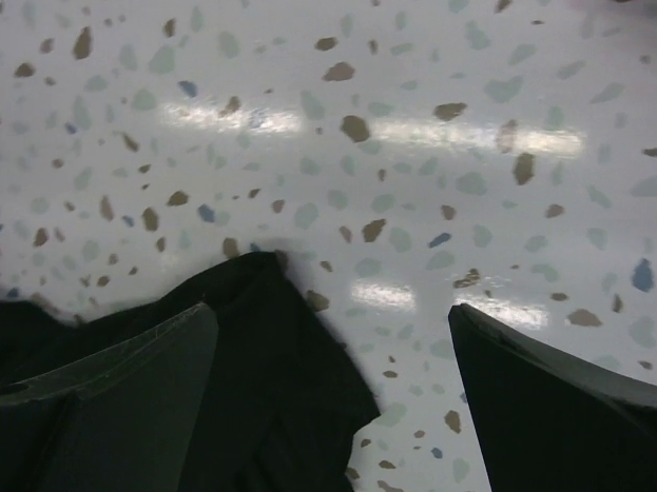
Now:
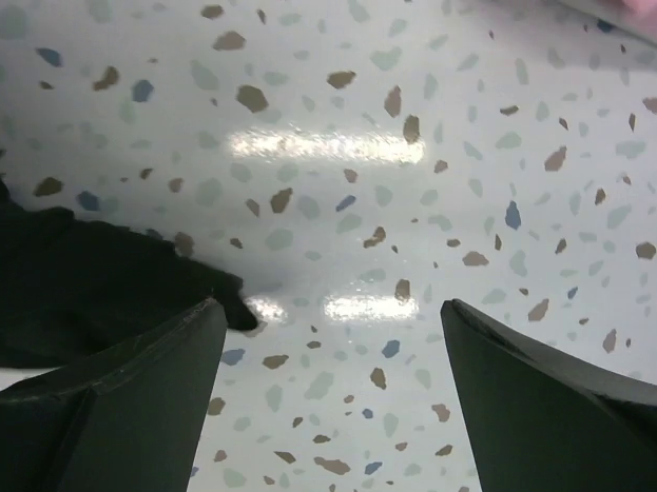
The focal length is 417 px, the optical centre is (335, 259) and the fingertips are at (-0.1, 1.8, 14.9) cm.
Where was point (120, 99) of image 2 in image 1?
[239, 125]
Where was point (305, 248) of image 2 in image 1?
[392, 278]
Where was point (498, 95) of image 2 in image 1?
[643, 132]
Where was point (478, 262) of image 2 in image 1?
[588, 323]
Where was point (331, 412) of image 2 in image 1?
[400, 442]
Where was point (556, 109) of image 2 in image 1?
out of view
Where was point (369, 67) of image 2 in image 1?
[483, 99]
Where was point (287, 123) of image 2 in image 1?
[387, 156]
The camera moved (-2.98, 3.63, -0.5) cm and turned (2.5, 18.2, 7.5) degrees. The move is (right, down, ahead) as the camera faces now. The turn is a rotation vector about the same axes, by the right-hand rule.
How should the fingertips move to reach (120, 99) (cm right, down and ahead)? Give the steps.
Match in image 1: (239, 125)
Lens distortion: small
Without the rotation = (239, 125) rotated by (-2.5, -18.2, -7.5) degrees = (67, 152)
Shift in x = 67 - 120 = -53 px
Pixels from centre = 67 - 335 = -268 px
Depth = (focal length · move right - pixels from centre · move ahead) / shift = (417 · (-2.98) - (-268) · (-0.5)) / (-53) = (-1242.66 - 134) / (-53) = -1376.66 / (-53) = 26.0 cm
Right of the camera ≈ -13.6 cm
Down from the camera ≈ -10.1 cm
From the fingertips = (right, down, depth) - fingertips = (-13.6, -10.1, 26.0) - (-0.1, 1.8, 14.9) = (-13.5, -11.9, 11.1) cm
Between the fingers? no
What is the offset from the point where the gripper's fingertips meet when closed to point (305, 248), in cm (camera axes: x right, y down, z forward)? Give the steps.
Match in image 1: (392, 278)
Lens distortion: small
Without the rotation = (392, 278) rotated by (-2.5, -18.2, -7.5) degrees = (262, 298)
Shift in y = 298 - 248 = 50 px
Pixels from centre = 298 - 259 = 39 px
Depth = (focal length · move down - pixels from centre · move ahead) / shift = (417 · 3.63 - 39 · (-0.5)) / 50 = (1513.71 - (-19.5)) / 50 = 1533.21 / 50 = 30.7 cm
Right of the camera = (x - centre x) · depth / focal length = (305 - 335) · 30.7 / 417 = -2.2 cm
Down from the camera = (y - centre y) · depth / focal length = (248 - 259) · 30.7 / 417 = -0.8 cm
From the fingertips = (right, down, depth) - fingertips = (-2.2, -0.8, 30.7) - (-0.1, 1.8, 14.9) = (-2.1, -2.6, 15.8) cm
Between the fingers? no
